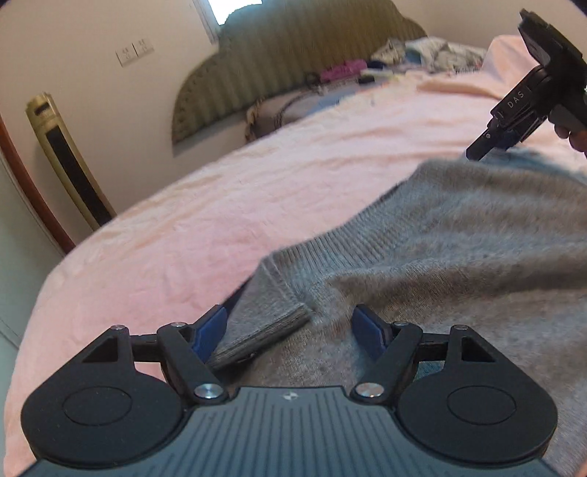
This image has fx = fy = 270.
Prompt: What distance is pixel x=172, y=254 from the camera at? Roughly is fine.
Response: The estimated depth of pixel x=172, y=254 from the camera is 32 cm.

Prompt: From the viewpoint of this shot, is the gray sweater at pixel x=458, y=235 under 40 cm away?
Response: yes

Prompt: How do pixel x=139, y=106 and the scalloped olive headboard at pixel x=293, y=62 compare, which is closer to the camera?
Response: Comparing how far pixel x=139, y=106 and the scalloped olive headboard at pixel x=293, y=62 are from the camera, the nearer is pixel x=139, y=106.

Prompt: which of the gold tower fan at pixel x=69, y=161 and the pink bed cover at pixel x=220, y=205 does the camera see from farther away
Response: Between the gold tower fan at pixel x=69, y=161 and the pink bed cover at pixel x=220, y=205, the greater distance from the camera belongs to the gold tower fan.

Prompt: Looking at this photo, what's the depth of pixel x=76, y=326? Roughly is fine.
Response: Relative to the camera, pixel x=76, y=326 sits at a depth of 27 cm.

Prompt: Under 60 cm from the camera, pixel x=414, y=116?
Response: yes

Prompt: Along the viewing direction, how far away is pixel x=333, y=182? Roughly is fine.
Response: From the viewpoint of this photo, pixel x=333, y=182 is 33 cm away.

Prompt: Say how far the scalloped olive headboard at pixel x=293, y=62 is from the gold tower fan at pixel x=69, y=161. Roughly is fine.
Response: The distance of the scalloped olive headboard at pixel x=293, y=62 from the gold tower fan at pixel x=69, y=161 is about 118 cm.

